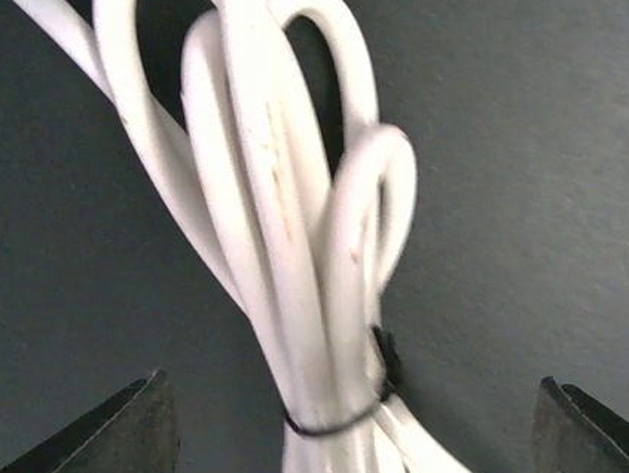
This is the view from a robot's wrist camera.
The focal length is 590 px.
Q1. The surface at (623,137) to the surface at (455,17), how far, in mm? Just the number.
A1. 46

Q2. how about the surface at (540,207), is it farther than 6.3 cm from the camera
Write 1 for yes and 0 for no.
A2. 1

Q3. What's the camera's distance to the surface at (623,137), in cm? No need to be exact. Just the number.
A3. 12

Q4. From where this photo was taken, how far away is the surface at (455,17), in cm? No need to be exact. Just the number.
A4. 12

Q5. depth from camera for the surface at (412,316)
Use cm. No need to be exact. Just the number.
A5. 14

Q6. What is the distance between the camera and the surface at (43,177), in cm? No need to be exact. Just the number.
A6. 14

